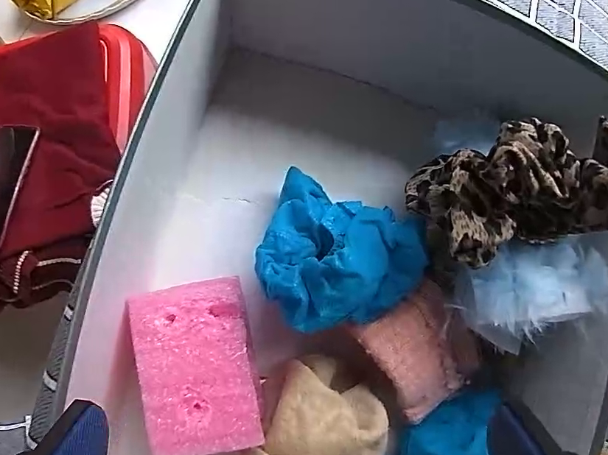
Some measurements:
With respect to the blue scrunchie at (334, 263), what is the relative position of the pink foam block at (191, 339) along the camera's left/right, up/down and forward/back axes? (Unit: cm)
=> left 5.6 centimeters, then down 3.0 centimeters, then forward 2.5 centimeters
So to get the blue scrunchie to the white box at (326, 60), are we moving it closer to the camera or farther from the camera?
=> farther
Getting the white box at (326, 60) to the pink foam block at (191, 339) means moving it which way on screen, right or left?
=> left
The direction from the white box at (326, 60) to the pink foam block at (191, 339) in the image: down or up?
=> down
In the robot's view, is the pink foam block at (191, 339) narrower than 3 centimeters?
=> no
